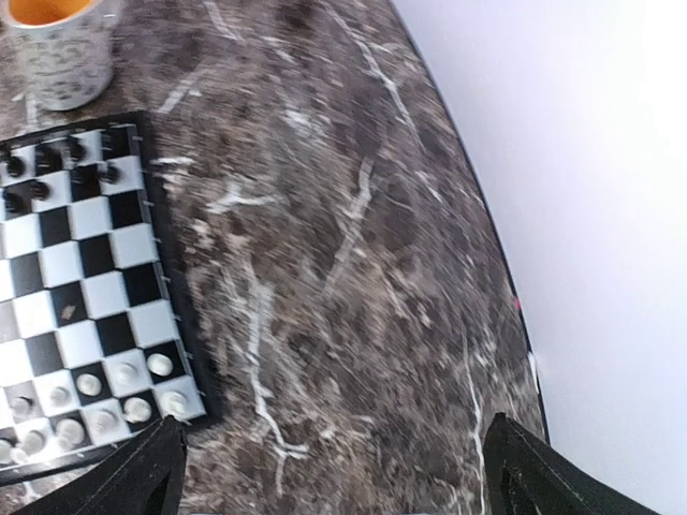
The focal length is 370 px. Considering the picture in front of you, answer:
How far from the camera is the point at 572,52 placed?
13.16 inches

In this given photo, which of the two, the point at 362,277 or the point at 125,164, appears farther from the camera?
the point at 362,277

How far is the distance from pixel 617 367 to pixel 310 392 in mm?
415

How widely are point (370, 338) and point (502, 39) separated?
0.43m

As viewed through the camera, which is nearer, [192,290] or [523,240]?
[192,290]

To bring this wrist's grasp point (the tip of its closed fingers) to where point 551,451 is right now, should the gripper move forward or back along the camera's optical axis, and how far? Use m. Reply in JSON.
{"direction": "back", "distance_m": 0.023}

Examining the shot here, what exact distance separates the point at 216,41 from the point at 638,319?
61.1cm

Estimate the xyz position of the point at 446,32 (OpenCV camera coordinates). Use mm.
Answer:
(173, -348, 477)

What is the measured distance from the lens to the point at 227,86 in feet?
1.14

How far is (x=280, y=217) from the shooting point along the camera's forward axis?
347 mm

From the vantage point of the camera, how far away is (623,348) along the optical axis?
1.229 feet

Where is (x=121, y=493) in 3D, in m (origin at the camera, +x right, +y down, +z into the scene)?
(-0.048, 0.053, 0.062)

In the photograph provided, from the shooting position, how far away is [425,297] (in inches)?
16.01

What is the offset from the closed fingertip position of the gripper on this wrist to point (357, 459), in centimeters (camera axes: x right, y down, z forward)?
(2.4, 14.9, 23.7)

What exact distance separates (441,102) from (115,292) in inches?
19.80

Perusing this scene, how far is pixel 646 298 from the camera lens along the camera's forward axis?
0.34 meters

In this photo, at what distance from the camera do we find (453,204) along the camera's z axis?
1.501 feet

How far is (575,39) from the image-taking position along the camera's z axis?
1.062ft

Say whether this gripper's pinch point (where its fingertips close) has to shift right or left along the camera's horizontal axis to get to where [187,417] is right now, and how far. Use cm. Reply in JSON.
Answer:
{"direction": "left", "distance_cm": 11.6}

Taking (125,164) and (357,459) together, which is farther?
(357,459)

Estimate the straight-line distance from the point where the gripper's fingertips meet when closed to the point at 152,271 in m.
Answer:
0.23

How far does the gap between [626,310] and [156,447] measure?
508 mm

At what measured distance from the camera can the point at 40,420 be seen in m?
0.20

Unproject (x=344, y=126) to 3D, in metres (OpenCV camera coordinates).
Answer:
(0.012, -0.152, 0.404)

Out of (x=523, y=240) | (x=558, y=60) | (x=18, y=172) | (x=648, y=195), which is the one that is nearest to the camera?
(x=18, y=172)

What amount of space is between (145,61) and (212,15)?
0.11 meters

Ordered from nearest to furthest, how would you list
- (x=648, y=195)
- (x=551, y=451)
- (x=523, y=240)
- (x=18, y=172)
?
1. (x=551, y=451)
2. (x=18, y=172)
3. (x=648, y=195)
4. (x=523, y=240)
